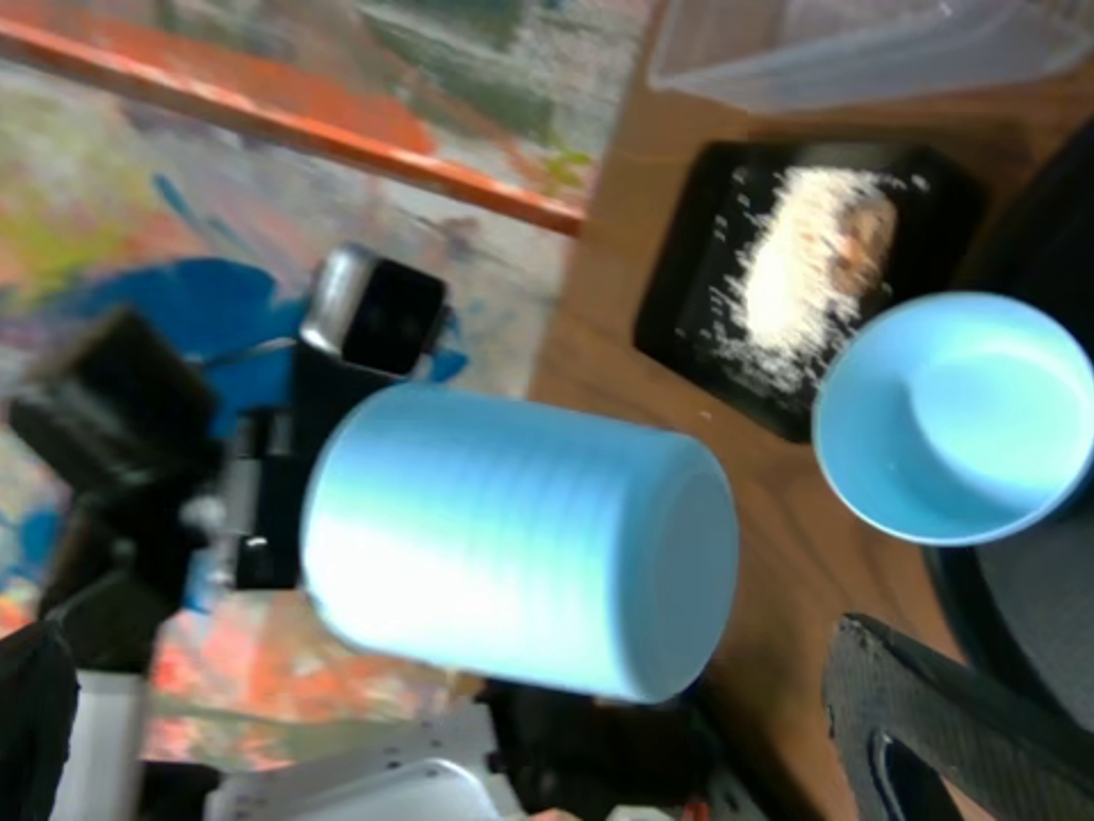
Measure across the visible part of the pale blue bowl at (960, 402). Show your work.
Real size ~ 11.9 cm
Opposite edges: (958, 293), (958, 543)
Size in the image = 543 - 293 = 250 px
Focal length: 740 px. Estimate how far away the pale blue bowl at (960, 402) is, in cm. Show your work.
Depth = focal length * real size / size in the image = 740 * 11.9 / 250 = 35.2 cm
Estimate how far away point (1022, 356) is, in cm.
35.1
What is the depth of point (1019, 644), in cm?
34.0
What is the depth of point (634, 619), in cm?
14.0
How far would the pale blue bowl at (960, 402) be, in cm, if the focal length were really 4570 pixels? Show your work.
Depth = focal length * real size / size in the image = 4570 * 11.9 / 250 = 217.5 cm
